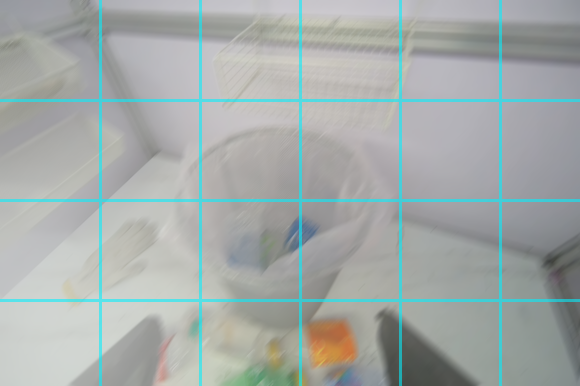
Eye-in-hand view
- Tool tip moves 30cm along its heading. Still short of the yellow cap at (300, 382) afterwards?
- Nope
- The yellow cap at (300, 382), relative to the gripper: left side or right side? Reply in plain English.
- The yellow cap at (300, 382)? right.
